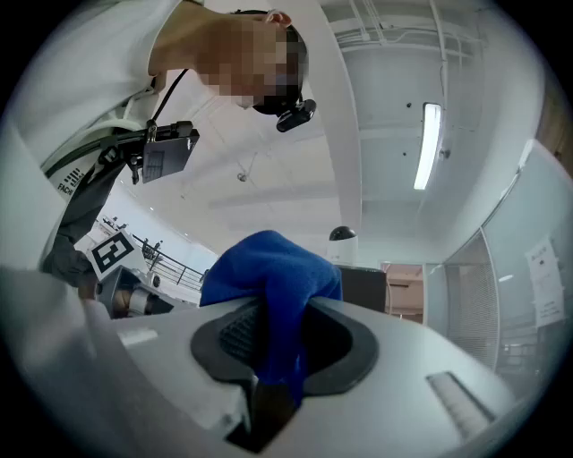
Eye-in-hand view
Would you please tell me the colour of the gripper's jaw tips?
Black or dark grey.
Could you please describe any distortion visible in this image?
The image has a strong fisheye distortion, with curved lines and dark, rounded corners.
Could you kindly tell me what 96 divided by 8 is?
It is 12.
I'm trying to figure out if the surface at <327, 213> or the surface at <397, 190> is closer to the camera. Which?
The surface at <397, 190>.
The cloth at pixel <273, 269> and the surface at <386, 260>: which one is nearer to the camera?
The cloth at pixel <273, 269>.
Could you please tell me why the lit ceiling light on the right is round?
It's actually long and narrow, not round.
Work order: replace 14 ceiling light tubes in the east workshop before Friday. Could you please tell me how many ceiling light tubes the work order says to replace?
The work order says to replace 14 ceiling light tubes.
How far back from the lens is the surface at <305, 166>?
About 260 cm.
